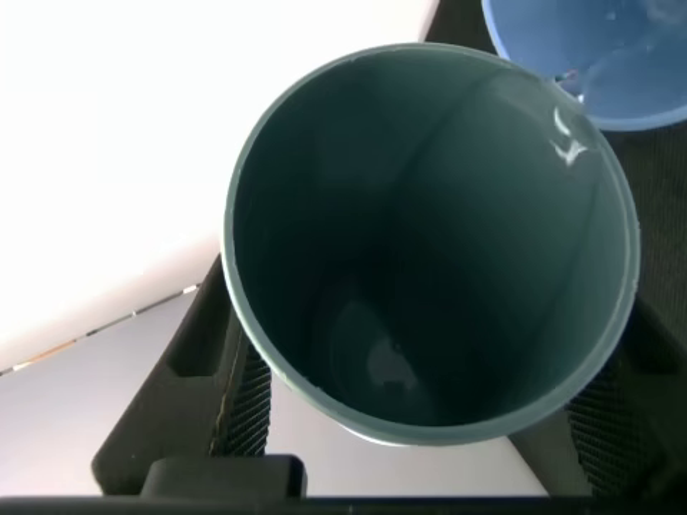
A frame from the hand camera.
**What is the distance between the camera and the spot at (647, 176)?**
20.9 cm, roughly.

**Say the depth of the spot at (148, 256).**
Depth: 37.4 cm.

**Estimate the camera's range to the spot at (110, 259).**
I'd estimate 35.6 cm.

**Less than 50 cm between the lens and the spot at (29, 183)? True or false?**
true

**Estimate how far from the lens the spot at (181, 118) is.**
29.3 cm or so.

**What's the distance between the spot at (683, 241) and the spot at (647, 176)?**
3.4 cm

